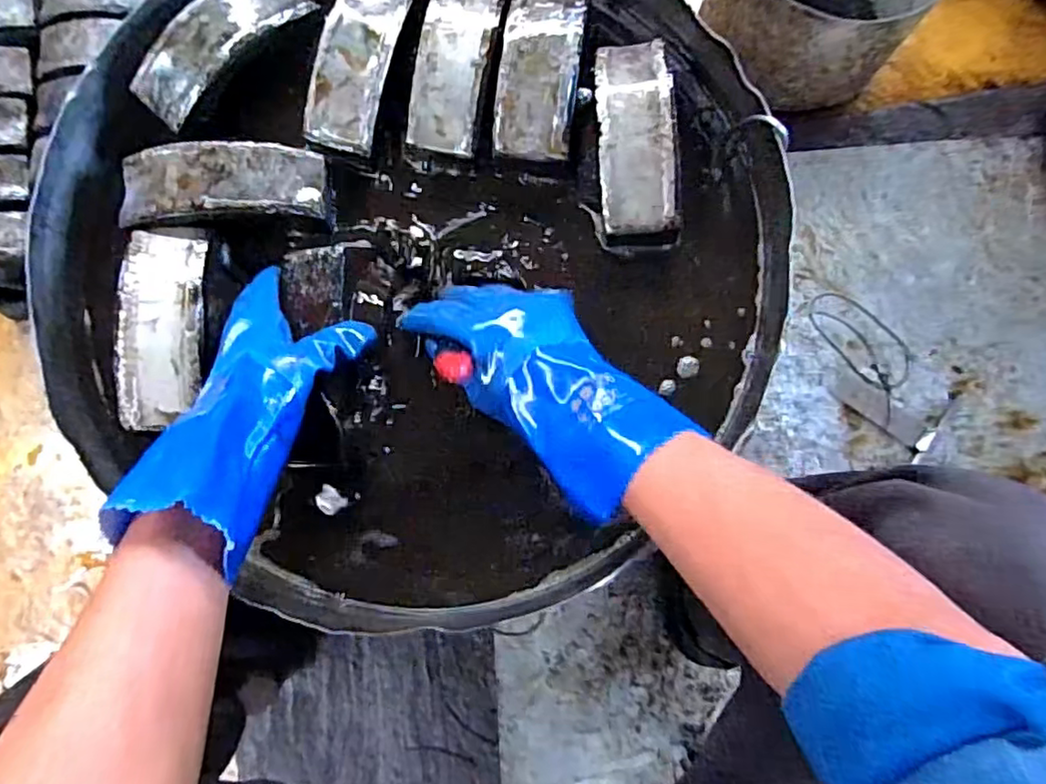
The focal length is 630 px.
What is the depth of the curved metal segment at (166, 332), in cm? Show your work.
Endpoints: (165, 234), (153, 432)
True size ≈ 15.0 cm
Apparent size = sqrt((165 - 153)^2 + (432 - 234)^2) = 198 px
Distance = focal length * true size / apparent size = 630 * 15.0 / 198 = 47.7 cm
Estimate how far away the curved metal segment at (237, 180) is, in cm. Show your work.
Endpoints: (124, 187), (327, 179)
True size ≈ 16.1 cm
Apparent size = sqrt((327 - 124)^2 + (187 - 179)^2) = 203 px
Distance = focal length * true size / apparent size = 630 * 16.1 / 203 = 50.0 cm
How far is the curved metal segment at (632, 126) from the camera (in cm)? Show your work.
Endpoints: (632, 45), (641, 237)
True size ≈ 15.4 cm
Apparent size = sqrt((641 - 632)^2 + (237 - 45)^2) = 192 px
Distance = focal length * true size / apparent size = 630 * 15.4 / 192 = 50.5 cm
